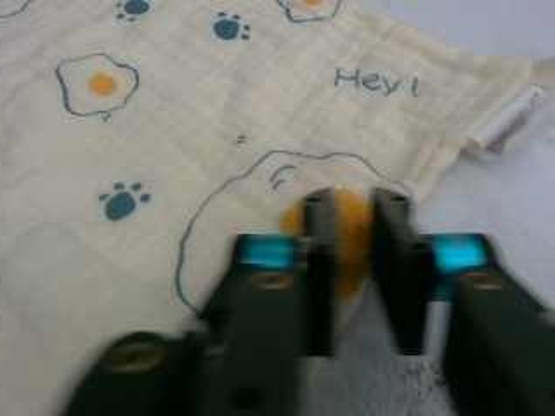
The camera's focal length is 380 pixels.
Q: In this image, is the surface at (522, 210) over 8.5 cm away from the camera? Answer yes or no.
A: yes
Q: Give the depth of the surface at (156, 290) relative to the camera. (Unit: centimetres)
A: 9.5 cm
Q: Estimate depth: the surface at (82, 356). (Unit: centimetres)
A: 8.7 cm
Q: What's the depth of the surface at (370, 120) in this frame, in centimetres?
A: 12.9 cm
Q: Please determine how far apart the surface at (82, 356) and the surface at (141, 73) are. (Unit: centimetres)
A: 10.4 cm
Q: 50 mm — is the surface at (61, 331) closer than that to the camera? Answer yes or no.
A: no
